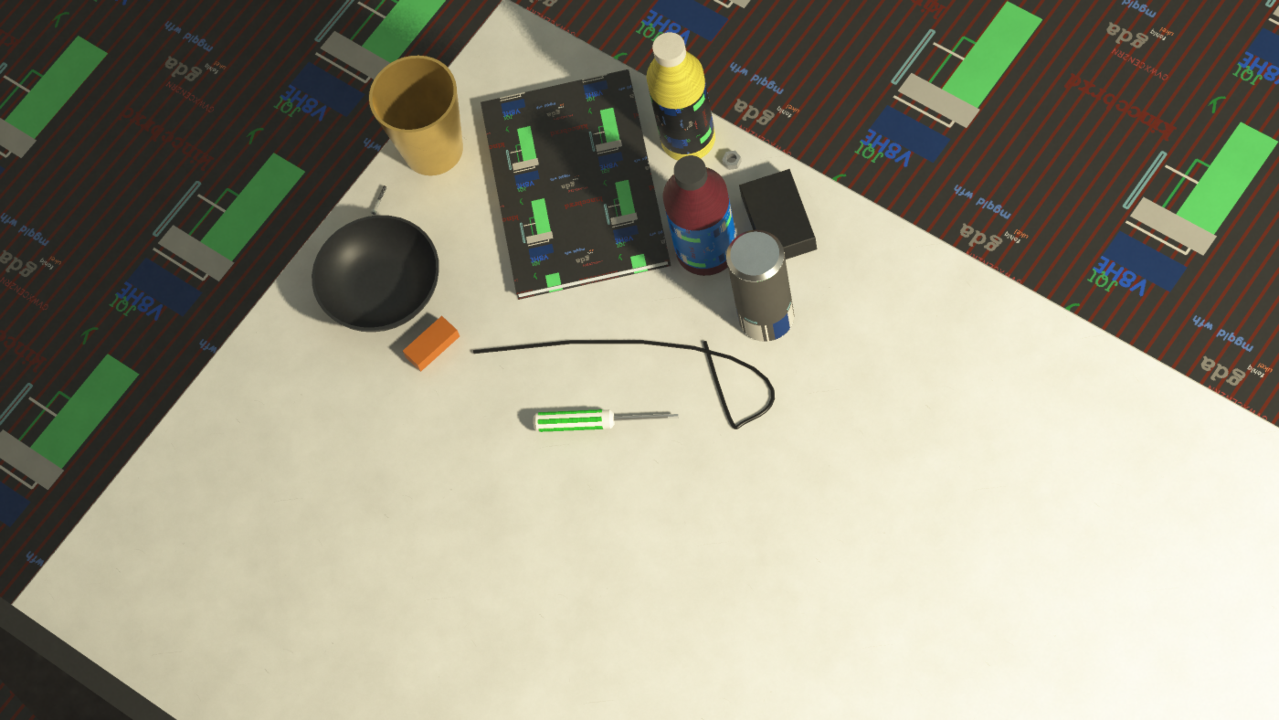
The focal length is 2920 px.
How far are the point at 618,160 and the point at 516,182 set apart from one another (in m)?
0.10

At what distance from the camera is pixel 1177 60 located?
3.54 m

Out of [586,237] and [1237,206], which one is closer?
[586,237]

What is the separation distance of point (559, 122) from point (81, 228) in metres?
0.96

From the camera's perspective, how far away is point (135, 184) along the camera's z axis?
3.64 meters

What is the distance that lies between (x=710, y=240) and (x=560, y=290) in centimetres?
16.7

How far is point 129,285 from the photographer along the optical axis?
141.04 inches

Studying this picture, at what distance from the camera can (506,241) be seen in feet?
9.32

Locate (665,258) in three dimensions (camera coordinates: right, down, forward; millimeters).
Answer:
(25, -98, 2812)

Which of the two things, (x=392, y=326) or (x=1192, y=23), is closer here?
(x=392, y=326)

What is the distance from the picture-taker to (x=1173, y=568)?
2627mm

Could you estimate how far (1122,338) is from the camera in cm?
339.1

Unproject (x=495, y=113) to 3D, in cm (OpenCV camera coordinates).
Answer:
(-14.3, -24.5, 290.5)

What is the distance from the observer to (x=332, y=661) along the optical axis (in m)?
2.69

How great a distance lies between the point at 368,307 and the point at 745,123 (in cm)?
87.0

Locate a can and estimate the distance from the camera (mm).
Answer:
[760, 285], 2664 mm

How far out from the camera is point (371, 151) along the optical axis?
3.62m

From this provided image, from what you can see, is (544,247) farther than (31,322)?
No
